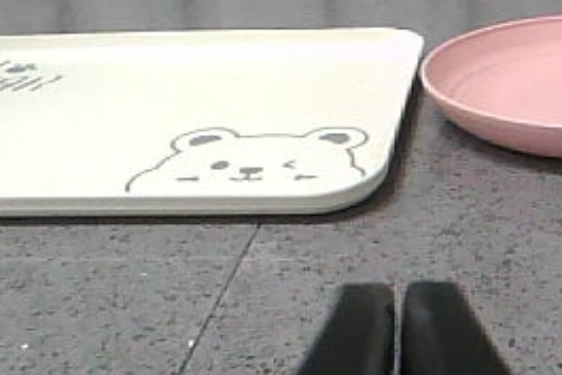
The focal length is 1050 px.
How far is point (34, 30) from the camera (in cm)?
81.7
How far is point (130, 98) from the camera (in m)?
0.630
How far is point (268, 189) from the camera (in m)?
0.493
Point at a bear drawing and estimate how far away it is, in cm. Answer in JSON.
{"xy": [219, 157], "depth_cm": 53.3}
